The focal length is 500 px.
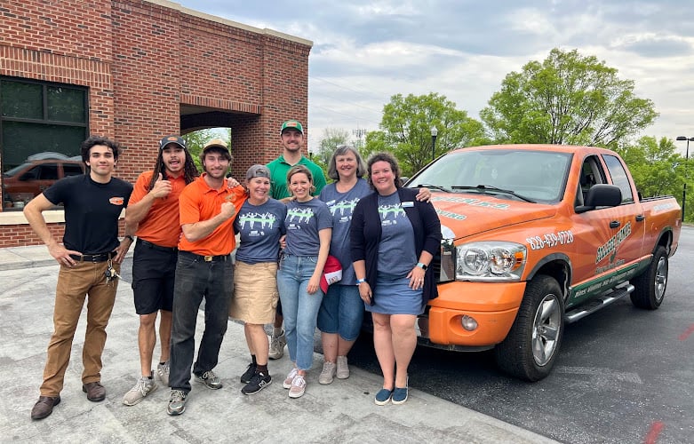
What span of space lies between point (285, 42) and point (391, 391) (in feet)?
39.5

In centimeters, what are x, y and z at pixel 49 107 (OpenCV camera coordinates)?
(-590, -228, 998)

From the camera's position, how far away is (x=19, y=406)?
3365 millimetres

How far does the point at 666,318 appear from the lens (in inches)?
231

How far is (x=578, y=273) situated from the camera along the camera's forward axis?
4.24m

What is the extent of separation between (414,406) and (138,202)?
231cm

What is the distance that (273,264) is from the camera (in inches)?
145

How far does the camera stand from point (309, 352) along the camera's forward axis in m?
3.67

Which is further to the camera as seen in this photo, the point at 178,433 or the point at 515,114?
the point at 515,114

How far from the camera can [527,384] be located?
380cm

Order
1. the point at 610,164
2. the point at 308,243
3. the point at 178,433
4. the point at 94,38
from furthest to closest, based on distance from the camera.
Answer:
the point at 94,38 → the point at 610,164 → the point at 308,243 → the point at 178,433

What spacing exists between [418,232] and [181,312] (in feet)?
5.51

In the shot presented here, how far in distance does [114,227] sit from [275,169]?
135 centimetres

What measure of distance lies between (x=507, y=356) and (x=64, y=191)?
128 inches

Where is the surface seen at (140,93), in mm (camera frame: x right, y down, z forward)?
(-4567, -2845, 11156)

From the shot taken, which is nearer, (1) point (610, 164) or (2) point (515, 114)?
(1) point (610, 164)

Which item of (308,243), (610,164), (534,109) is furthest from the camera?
(534,109)

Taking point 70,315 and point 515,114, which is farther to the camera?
point 515,114

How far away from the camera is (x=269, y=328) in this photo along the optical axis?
17.5 ft

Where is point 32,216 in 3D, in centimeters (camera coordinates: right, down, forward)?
(-200, -4, 320)

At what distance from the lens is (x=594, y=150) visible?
507 centimetres

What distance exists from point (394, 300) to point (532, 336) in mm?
1095

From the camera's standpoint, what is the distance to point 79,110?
10.3 meters
